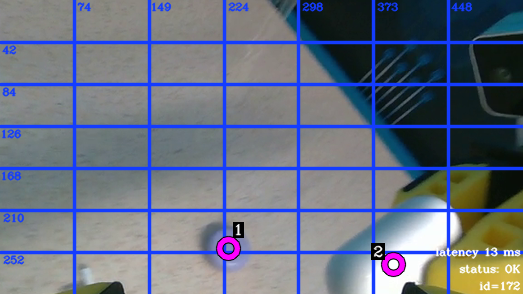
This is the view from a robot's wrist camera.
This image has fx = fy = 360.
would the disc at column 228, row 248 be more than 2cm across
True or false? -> True.
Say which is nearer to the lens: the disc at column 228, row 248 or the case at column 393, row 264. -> The case.
